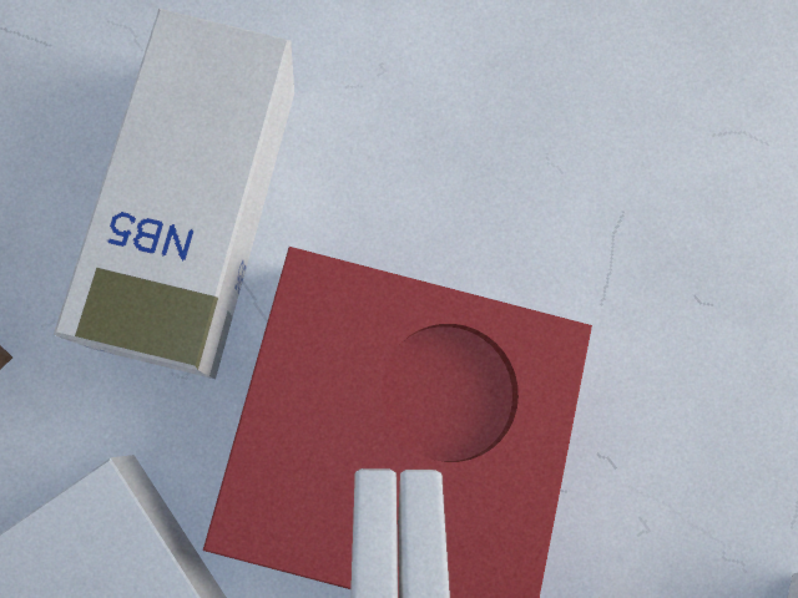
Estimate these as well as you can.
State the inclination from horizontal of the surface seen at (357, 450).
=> About 0°
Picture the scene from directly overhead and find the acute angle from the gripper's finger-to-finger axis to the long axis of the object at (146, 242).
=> About 77°
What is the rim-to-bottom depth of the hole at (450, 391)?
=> About 5 millimetres
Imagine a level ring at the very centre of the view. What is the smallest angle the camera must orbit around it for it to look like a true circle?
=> About 12°
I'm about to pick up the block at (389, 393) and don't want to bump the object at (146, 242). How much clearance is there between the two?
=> About 11 millimetres
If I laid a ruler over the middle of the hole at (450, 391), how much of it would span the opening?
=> About 33 millimetres
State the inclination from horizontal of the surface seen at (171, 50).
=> About 0°
